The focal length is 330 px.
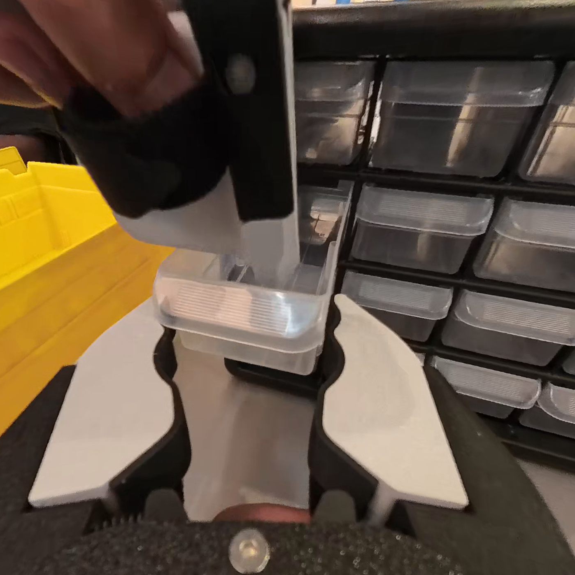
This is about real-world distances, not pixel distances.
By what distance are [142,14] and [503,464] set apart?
0.113m

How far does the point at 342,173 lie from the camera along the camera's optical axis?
0.556 feet

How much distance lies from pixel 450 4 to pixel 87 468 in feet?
0.568

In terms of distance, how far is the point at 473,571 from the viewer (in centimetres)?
4.9

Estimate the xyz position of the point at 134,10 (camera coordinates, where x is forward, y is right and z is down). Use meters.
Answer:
(0.066, -0.030, -0.052)

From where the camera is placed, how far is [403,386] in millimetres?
85

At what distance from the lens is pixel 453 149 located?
15.6 cm

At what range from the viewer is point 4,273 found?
1.138 ft

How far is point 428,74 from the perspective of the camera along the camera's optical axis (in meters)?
0.141

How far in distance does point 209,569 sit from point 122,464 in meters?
0.027

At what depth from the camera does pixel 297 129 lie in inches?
6.52

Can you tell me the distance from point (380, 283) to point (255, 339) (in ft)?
0.367

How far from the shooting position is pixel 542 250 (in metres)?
0.166

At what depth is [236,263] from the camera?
13.8 centimetres

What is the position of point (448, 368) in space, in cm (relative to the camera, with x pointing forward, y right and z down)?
(20.3, 9.3, 5.0)

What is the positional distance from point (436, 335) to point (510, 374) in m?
0.045

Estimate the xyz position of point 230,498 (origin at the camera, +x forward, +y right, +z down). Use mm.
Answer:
(176, -34, 123)
